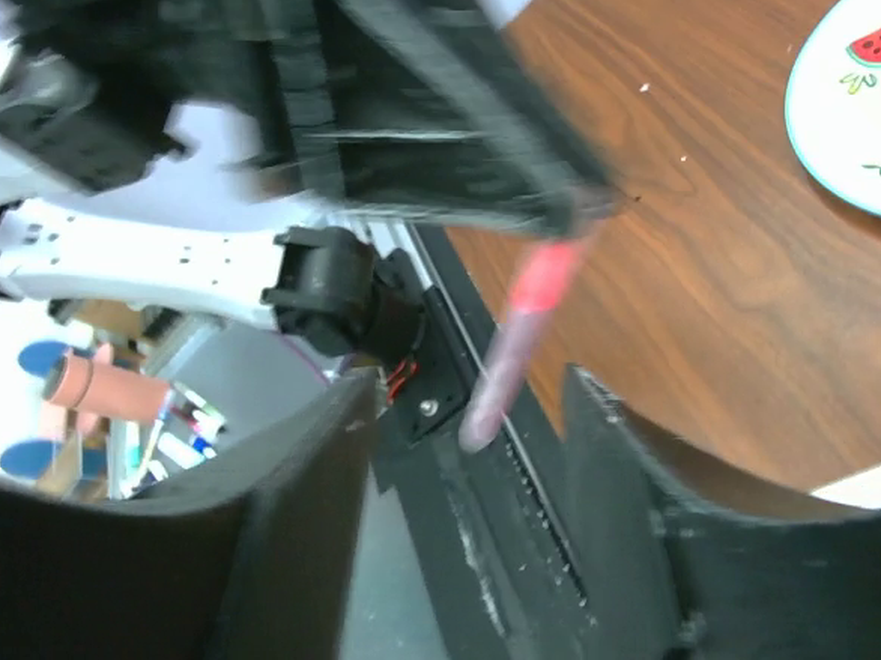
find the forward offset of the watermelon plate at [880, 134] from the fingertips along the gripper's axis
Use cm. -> 22.2 cm
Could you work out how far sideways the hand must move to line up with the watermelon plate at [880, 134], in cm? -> 24.6 cm right
